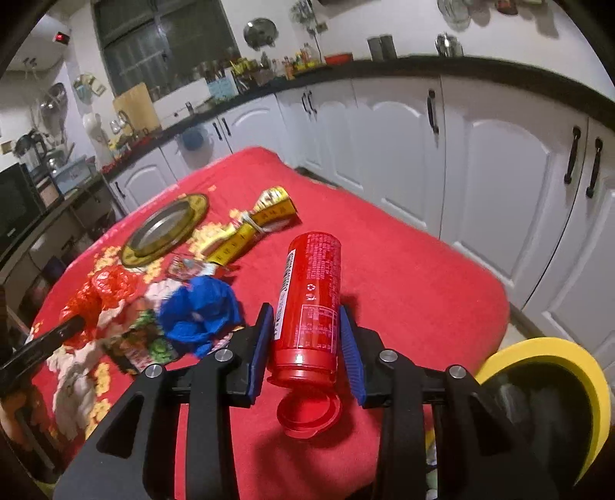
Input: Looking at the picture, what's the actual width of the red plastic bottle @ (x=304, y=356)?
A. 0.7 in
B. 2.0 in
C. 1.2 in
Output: C.
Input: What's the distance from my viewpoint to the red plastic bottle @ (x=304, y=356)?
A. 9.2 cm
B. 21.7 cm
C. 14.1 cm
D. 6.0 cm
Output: A.
